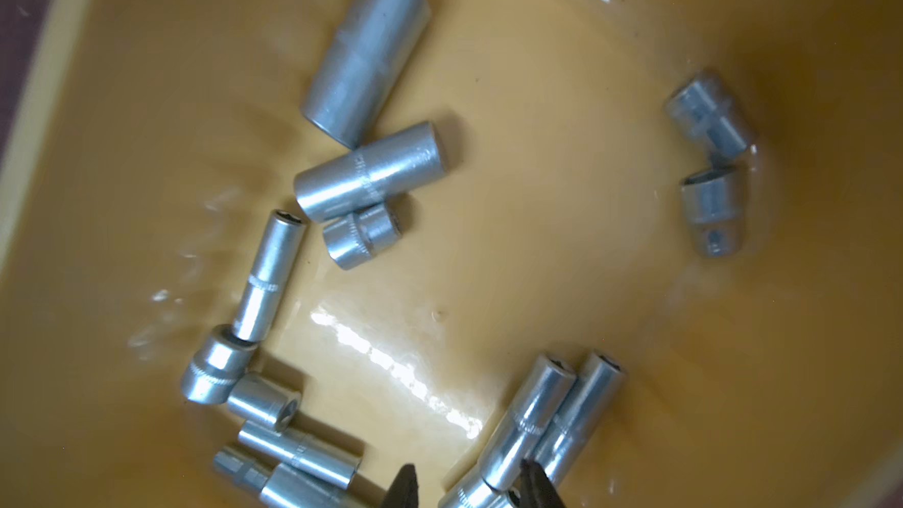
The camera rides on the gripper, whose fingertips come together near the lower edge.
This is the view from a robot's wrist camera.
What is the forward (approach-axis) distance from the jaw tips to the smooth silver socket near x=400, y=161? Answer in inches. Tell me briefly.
I'd say 1.8 inches.
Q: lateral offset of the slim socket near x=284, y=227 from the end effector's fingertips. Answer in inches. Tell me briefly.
2.6 inches left, approximately.
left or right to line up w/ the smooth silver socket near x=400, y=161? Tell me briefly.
From what I can see, left.
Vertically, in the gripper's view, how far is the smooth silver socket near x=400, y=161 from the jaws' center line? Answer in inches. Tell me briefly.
Moving 2.9 inches up aligns it.
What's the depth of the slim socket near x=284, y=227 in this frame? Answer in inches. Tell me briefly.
About 4.6 inches from the camera.
